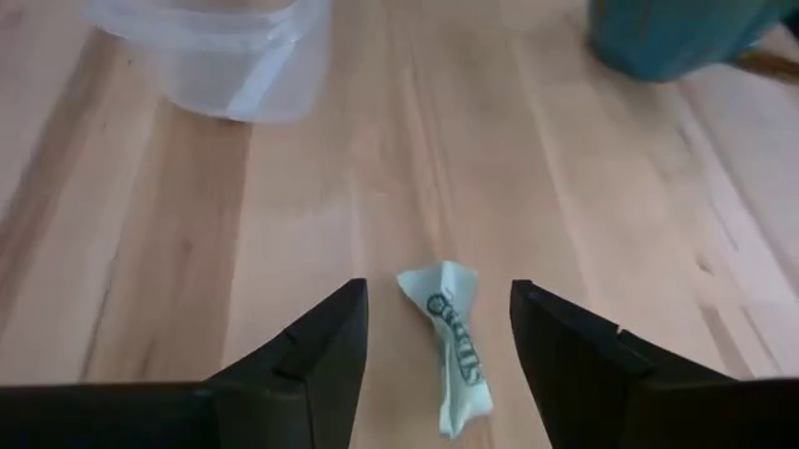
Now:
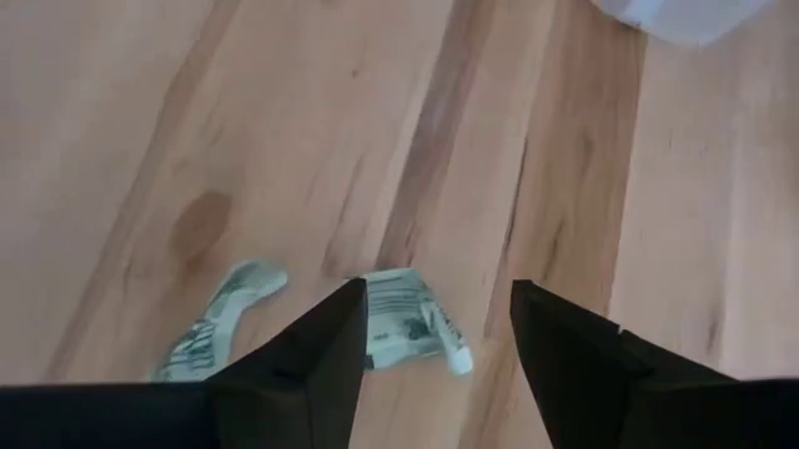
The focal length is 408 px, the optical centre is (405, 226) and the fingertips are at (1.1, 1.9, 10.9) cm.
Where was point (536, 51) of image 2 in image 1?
[131, 166]
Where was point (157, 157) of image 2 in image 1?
out of view
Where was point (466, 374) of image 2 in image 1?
out of view
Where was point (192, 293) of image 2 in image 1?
out of view
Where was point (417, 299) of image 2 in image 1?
out of view
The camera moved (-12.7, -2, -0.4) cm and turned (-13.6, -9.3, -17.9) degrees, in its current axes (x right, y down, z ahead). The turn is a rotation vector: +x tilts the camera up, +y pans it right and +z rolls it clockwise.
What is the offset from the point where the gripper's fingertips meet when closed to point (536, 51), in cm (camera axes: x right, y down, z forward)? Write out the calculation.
Match in image 1: (131, 166)
Lens distortion: small
Without the rotation = (131, 166) rotated by (13.6, 9.3, 17.9) degrees = (244, -1)
Parallax in x = 244 - 536 = -292 px
Pixels from centre = 244 - 405 = -161 px
Depth = (focal length * move right - pixels from centre * move ahead) / parallax = (408 * (-12.7) - (-161) * (-0.4)) / (-292) = (-5181.6 - 64.4) / (-292) = -5246 / (-292) = 18.0 cm
Right of the camera = (x - centre x) * depth / focal length = (536 - 405) * 18.0 / 408 = 5.8 cm
Down from the camera = (y - centre y) * depth / focal length = (51 - 226) * 18.0 / 408 = -7.7 cm
From the fingertips = (right, down, depth) - fingertips = (5.8, -7.7, 18.0) - (1.1, 1.9, 10.9) = (4.7, -9.6, 7.1) cm
If I closed now, would that point be between the fingertips? no
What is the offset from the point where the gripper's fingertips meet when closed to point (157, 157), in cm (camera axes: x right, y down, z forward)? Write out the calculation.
Match in image 1: out of view, so can't triangulate
Estimated depth: about 15.6 cm
Right of the camera = (x - centre x) * depth / focal length = (157 - 405) * 15.6 / 408 = -9.5 cm
Down from the camera = (y - centre y) * depth / focal length = (157 - 226) * 15.6 / 408 = -2.6 cm
From the fingertips = (right, down, depth) - fingertips = (-9.5, -2.6, 15.6) - (1.1, 1.9, 10.9) = (-10.6, -4.5, 4.7) cm
If I closed now, would that point be between the fingertips? no
